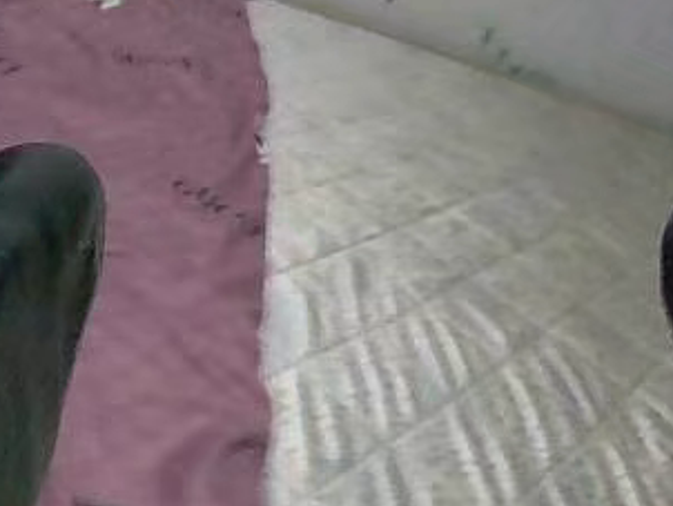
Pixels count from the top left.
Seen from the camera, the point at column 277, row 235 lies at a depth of 88 centimetres.
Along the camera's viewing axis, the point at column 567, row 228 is 114 centimetres out.
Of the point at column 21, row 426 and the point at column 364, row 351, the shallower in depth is the point at column 21, row 426.
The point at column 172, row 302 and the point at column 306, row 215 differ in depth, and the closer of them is the point at column 172, row 302.
